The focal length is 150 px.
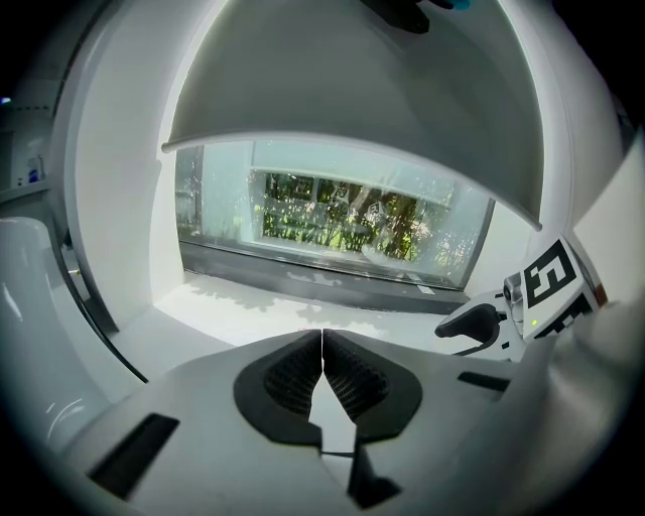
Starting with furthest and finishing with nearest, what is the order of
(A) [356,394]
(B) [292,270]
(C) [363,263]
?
(C) [363,263] → (B) [292,270] → (A) [356,394]

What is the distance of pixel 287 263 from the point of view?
417 mm

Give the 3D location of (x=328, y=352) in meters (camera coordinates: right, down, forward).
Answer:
(0.004, 0.066, 0.095)

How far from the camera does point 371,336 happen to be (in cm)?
28.3

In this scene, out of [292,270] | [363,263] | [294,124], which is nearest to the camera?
[294,124]

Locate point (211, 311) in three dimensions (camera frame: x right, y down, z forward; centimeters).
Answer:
(-23.1, 11.5, 26.5)

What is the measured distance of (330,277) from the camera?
38.5cm

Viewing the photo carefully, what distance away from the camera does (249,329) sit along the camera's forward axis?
25.4 centimetres

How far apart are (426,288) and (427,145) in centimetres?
39.2

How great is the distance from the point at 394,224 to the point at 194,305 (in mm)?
664

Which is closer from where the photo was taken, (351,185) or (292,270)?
(292,270)

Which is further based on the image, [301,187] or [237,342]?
[301,187]

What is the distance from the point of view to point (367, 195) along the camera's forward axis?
0.526 meters

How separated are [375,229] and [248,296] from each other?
0.490 metres

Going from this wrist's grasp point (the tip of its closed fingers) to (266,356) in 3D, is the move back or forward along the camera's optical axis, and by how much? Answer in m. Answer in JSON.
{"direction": "back", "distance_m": 0.045}

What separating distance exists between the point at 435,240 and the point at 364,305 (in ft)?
1.432

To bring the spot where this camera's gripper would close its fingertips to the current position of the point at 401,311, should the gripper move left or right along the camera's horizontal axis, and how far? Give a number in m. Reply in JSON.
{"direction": "right", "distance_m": 0.200}

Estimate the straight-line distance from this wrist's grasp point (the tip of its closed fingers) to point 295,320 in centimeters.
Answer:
21.2

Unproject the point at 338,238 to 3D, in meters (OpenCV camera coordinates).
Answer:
(0.063, -0.074, 0.603)

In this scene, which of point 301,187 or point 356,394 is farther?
point 301,187

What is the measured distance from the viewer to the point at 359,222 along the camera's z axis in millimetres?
571

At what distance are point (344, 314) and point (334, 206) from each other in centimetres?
39.8

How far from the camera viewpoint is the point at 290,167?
0.500 meters

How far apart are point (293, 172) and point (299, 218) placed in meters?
0.177

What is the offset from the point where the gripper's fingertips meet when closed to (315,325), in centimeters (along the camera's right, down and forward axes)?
(-2.1, 8.6, 18.5)

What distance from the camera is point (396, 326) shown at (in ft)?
1.034

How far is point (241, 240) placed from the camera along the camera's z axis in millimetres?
582
